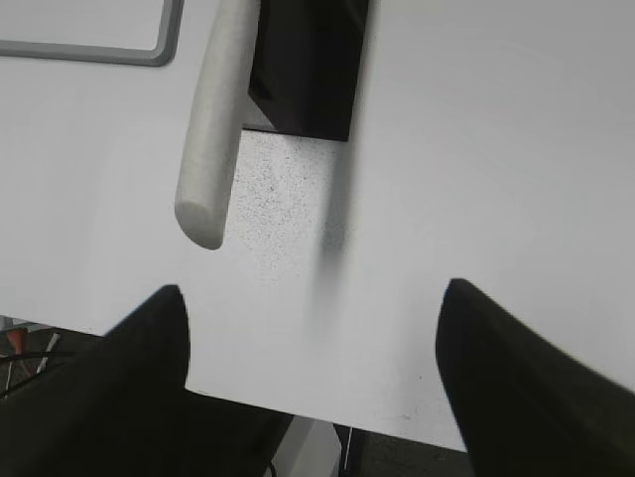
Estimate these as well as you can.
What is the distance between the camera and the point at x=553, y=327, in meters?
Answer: 0.308
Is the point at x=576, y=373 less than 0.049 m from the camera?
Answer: No.
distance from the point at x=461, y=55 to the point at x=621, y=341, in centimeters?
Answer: 20.8
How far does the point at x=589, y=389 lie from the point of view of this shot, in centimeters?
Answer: 7.5
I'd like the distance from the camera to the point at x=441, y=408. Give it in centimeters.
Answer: 31.4
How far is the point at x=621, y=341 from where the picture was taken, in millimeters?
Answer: 302
